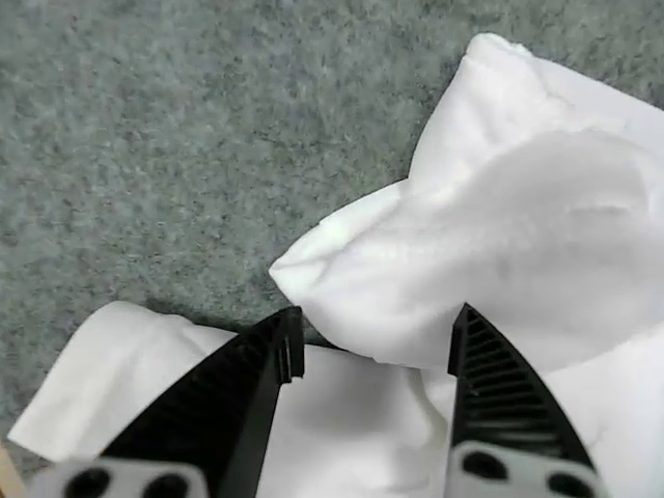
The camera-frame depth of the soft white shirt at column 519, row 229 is 5.0 in.
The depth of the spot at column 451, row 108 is 4.9 in.
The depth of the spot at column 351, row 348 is 5.4 in.
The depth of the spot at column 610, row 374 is 5.5 in.
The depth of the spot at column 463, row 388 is 3.7 in.
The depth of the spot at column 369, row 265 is 5.0 in.
